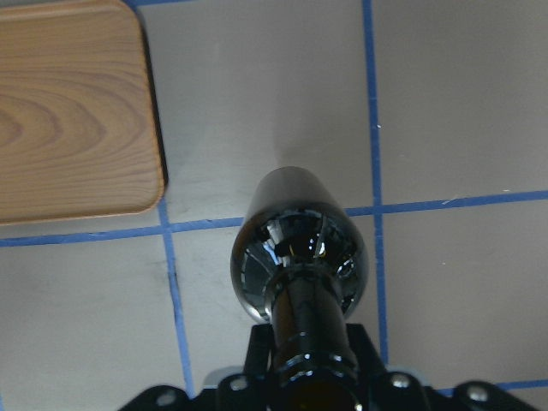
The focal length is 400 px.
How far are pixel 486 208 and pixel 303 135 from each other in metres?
0.225

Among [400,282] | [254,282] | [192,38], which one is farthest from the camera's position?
[400,282]

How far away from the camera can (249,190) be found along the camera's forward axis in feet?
1.459

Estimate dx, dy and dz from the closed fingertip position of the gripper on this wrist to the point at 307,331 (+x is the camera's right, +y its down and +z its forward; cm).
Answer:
(-0.2, -1.6, -2.9)

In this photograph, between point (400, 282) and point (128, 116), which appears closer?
point (128, 116)

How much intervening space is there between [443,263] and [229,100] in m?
0.307

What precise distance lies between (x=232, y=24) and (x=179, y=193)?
0.619ft

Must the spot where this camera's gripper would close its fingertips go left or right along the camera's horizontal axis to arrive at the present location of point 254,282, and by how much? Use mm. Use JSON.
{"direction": "left", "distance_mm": 23}

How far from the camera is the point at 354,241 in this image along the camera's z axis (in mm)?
199

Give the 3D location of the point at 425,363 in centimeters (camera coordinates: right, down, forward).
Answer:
(18.2, 19.6, 48.8)

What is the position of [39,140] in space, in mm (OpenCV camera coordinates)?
(-259, -70, 429)

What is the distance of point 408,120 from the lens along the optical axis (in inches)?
17.00

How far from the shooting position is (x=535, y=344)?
0.484 meters

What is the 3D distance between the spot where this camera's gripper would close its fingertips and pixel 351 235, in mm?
64

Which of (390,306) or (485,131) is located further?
(390,306)

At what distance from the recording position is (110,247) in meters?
0.456

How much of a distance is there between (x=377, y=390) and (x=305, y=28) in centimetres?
38.3

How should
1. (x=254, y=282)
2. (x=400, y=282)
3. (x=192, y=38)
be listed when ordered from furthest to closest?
(x=400, y=282)
(x=192, y=38)
(x=254, y=282)

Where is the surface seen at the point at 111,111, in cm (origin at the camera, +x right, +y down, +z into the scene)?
(-17.8, -10.0, 42.4)

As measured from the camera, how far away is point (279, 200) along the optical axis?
21.2 centimetres

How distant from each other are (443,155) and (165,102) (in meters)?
0.310

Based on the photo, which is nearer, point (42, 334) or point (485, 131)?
point (485, 131)

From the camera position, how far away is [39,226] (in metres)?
0.451

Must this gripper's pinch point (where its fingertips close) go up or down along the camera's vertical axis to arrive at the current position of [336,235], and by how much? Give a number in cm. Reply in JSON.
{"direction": "up", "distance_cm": 4.4}

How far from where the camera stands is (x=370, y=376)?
4.75 inches

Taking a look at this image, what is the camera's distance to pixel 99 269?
1.514ft

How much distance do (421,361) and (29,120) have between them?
0.532 meters
